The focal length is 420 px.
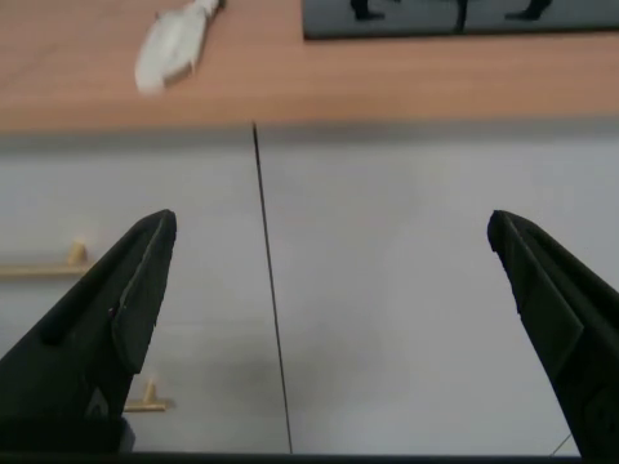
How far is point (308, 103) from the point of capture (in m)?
0.272

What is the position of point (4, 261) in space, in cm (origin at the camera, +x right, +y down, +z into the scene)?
(-26.8, 2.5, 36.6)

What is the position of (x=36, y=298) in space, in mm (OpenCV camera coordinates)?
(-262, 64, 402)

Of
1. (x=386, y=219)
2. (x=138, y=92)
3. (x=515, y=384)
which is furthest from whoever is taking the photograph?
(x=515, y=384)

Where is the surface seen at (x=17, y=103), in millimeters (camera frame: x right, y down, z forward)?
(-182, -80, 259)

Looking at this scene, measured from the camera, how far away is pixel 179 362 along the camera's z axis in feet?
1.613

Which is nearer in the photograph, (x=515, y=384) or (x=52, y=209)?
(x=52, y=209)

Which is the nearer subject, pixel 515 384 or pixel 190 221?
pixel 190 221

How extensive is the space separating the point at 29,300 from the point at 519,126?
457mm

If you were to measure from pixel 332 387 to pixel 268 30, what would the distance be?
0.422 metres

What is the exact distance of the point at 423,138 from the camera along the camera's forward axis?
12.07 inches

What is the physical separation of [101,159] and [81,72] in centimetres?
5.9

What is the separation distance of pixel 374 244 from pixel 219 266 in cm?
14.1

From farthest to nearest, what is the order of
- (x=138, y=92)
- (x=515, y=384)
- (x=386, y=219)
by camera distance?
(x=515, y=384) → (x=386, y=219) → (x=138, y=92)

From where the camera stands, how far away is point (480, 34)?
1.098 ft

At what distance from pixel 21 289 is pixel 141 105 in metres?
0.246

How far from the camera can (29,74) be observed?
284mm

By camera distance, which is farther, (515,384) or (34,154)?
(515,384)

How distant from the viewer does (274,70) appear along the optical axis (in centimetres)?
28.3

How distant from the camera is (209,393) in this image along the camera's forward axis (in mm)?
541

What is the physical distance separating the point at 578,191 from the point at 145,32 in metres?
0.382

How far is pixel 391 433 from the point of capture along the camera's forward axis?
0.645 metres

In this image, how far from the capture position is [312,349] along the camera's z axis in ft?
1.589
